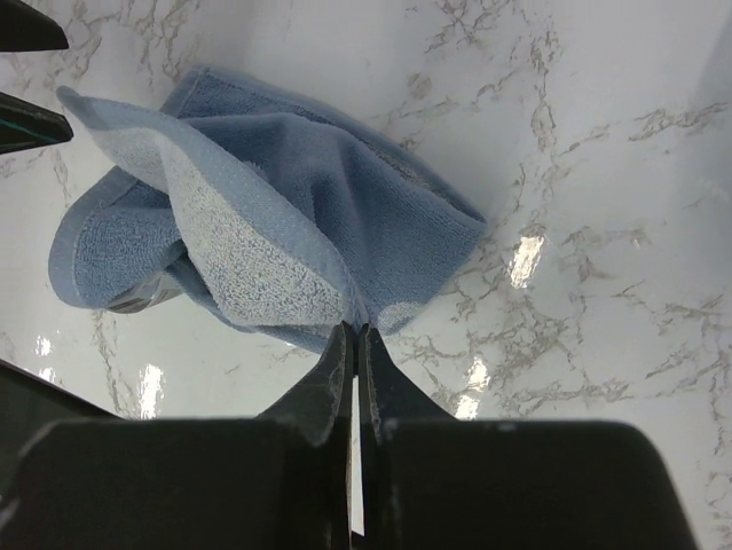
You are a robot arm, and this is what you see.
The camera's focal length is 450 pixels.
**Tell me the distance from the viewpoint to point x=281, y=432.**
About 36 mm.

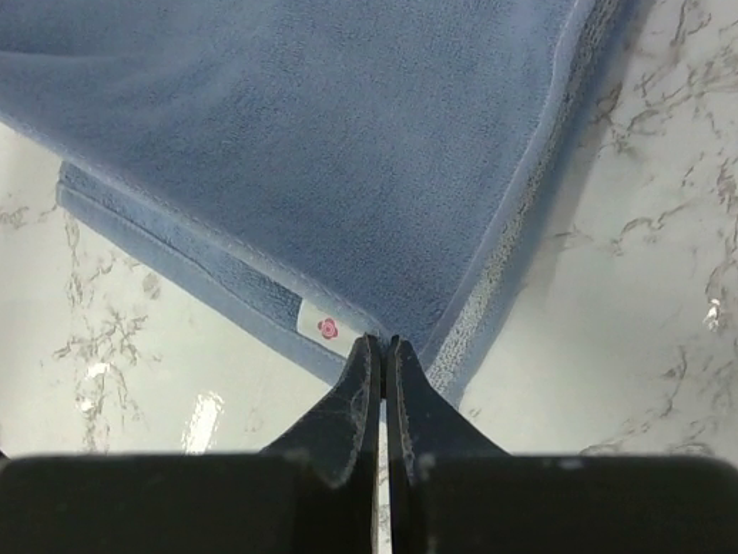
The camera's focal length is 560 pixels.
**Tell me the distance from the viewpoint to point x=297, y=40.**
About 211 mm.

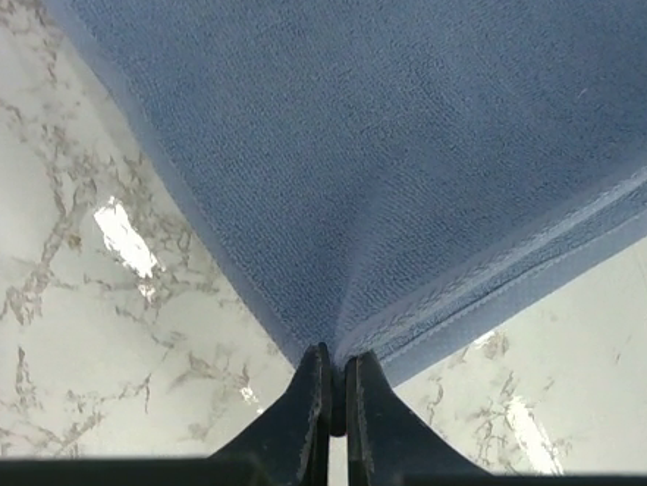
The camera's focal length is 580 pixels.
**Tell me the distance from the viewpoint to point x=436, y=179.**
About 198 mm.

